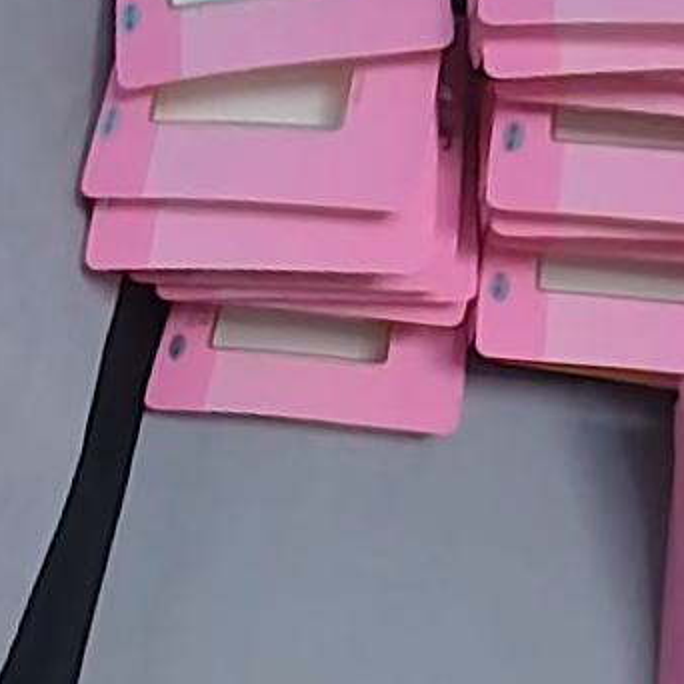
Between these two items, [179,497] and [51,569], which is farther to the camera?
[179,497]

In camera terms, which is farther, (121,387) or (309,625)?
(121,387)

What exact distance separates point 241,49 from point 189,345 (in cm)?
15.6

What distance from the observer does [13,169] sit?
53.1 centimetres

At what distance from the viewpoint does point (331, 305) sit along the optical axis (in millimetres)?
607

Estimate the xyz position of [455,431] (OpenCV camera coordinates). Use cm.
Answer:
(5.5, 4.4, 60.8)

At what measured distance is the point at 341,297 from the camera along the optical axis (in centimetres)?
60.2

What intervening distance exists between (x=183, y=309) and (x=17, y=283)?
0.145m

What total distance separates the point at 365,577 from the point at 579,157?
216mm

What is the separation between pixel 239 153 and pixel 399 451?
0.164m

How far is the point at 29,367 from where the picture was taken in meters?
0.522

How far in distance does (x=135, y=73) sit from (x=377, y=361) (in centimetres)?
18.9

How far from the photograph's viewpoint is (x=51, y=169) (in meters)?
0.558

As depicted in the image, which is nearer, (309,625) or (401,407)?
(309,625)

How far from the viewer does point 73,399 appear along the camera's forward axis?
21.52 inches

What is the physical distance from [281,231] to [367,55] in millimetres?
93

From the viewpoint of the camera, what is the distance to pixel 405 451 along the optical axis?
60.2 centimetres

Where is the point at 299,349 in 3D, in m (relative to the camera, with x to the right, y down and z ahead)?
(-0.023, 0.004, 0.642)

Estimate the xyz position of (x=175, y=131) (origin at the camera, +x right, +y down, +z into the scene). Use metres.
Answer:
(-0.080, -0.100, 0.577)

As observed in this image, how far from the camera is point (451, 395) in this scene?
61.9 cm

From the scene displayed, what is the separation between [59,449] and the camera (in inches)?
20.92
